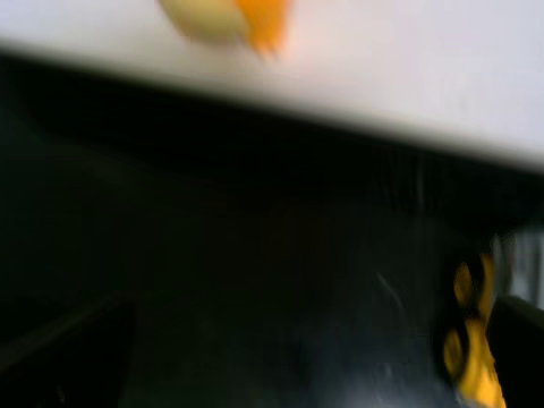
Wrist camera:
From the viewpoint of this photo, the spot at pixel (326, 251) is 25.6 cm away.
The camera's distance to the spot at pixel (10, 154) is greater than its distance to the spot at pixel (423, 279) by 5.4 cm.
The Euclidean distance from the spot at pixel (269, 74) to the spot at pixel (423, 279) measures 16.8 cm.
